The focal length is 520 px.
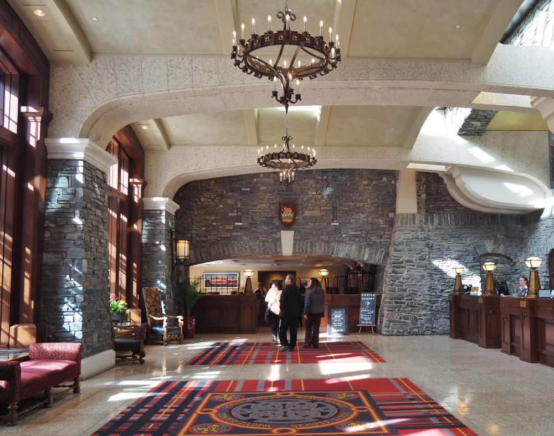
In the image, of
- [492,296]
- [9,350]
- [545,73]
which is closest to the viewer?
[9,350]

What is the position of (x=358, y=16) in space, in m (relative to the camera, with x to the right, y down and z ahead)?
(1.01, -2.50, 6.41)

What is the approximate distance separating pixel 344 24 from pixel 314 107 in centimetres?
379

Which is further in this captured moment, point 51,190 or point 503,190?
point 503,190

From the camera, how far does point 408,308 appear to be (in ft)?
43.1

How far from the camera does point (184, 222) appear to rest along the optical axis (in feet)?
43.9

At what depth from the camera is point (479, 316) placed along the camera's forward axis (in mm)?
10617

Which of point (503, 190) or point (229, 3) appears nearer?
point (229, 3)

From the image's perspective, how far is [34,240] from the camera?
6.64 metres

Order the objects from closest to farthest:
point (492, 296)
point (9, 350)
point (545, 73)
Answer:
point (9, 350)
point (545, 73)
point (492, 296)

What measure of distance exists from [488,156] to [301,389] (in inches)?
301

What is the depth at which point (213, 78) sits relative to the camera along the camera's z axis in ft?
23.9

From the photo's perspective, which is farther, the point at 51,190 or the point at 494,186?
the point at 494,186

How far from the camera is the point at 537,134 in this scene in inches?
452

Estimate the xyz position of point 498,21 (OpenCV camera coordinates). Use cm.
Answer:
(276, -246, 643)

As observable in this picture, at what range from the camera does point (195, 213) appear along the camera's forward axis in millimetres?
13422

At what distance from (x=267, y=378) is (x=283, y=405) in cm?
158

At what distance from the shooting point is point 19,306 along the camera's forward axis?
653cm

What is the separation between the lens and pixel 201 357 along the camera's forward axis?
29.5 feet

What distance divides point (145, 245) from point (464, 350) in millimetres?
7020

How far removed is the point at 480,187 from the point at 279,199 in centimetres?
490

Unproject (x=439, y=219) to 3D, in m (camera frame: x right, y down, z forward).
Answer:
(4.22, 0.03, 13.41)

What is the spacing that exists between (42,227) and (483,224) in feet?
35.2
